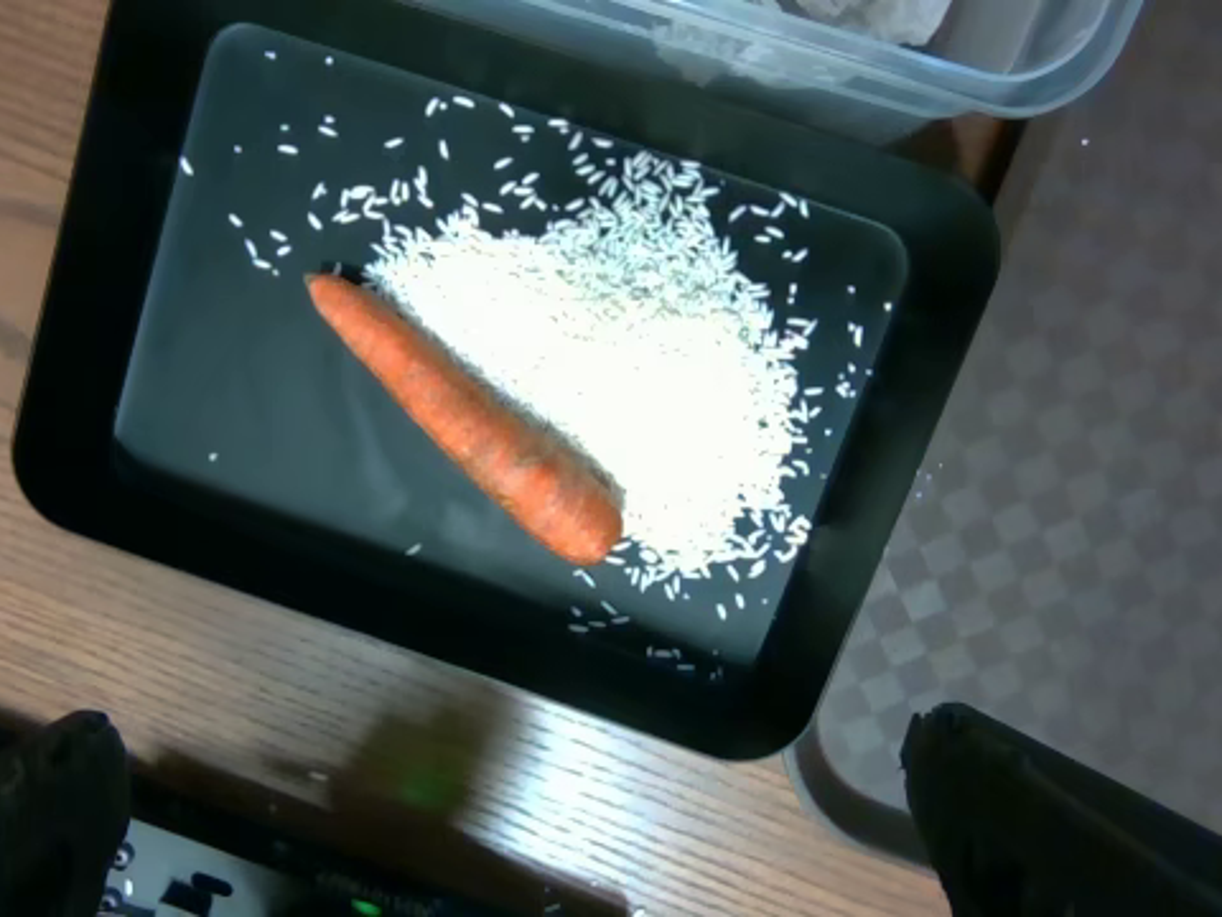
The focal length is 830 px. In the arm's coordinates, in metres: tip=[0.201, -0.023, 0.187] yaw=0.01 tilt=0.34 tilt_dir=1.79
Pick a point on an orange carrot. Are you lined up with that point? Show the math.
Orange carrot: pixel (530, 472)
Where the gripper would land: (546, 498)
Gap right in the image ≈ -0.006 m
Gap up in the image ≈ 0.008 m
Image right, in the arm's axes = (cos(yaw), sin(yaw)) = (cos(0.01), sin(0.01)) = (1.000, 0.010)
Image up, in the arm's axes = (-sin(yaw), cos(yaw)) = (-0.010, 1.000)
Move = gap right * image right + gap up * image up = -0.006 * (1.000, 0.010) + 0.008 * (-0.010, 1.000) = (-0.006, 0.008) m
New position = tip + move = (0.201, -0.023) + (-0.006, 0.008) = (0.195, -0.015) m
Distance to move = sqrt((-0.006)^2 + 0.008^2) = 0.010 m
Lined up (within 0.02 m)? 0.010 < 0.02, so yes
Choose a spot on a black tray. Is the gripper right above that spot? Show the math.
Black tray: pixel (184, 380)
Where the gripper would land: (546, 498)
Gap right in the image ≈ -0.133 m
Gap up in the image ≈ 0.036 m
Image right, in the arm's axes = (cos(yaw), sin(yaw)) = (cos(0.01), sin(0.01)) = (1.000, 0.010)
Image up, in the arm's axes = (-sin(yaw), cos(yaw)) = (-0.010, 1.000)
Move = gap right * image right + gap up * image up = -0.133 * (1.000, 0.010) + 0.036 * (-0.010, 1.000) = (-0.133, 0.035) m
New position = tip + move = (0.201, -0.023) + (-0.133, 0.035) = (0.068, 0.012) m
Distance to move = sqrt((-0.133)^2 + 0.035^2) = 0.138 m
Lined up (within 0.02 m)? 0.138 >= 0.02, so no
